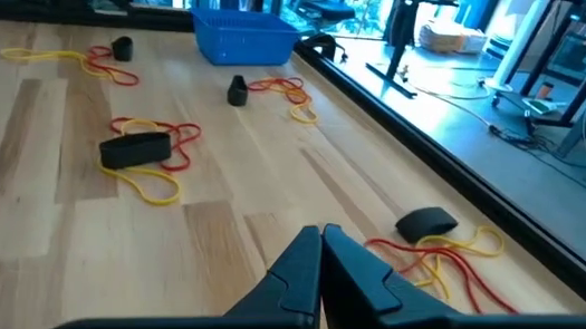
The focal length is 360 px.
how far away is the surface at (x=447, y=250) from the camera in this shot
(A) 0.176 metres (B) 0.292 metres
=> (B)
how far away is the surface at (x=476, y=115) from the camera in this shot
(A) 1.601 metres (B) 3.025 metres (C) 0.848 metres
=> (B)
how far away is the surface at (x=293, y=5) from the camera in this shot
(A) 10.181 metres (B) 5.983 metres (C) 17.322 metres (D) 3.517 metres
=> (D)
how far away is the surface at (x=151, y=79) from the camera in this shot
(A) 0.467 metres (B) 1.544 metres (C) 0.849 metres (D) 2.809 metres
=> (A)
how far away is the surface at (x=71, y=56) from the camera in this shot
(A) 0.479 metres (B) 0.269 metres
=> (A)
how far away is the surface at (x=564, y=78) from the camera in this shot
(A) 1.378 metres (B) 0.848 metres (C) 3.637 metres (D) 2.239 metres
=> (C)
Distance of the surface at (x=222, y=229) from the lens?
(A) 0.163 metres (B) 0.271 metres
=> (B)
